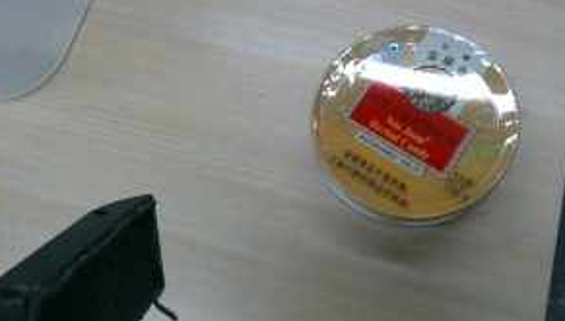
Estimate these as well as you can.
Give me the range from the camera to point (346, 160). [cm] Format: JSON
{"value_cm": 13.9}
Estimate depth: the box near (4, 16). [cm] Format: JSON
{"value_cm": 21.3}
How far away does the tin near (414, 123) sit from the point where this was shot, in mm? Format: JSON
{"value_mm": 138}
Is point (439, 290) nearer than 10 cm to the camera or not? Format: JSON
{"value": false}
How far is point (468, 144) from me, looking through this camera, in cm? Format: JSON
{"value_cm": 13.3}
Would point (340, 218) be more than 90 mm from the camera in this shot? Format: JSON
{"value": true}
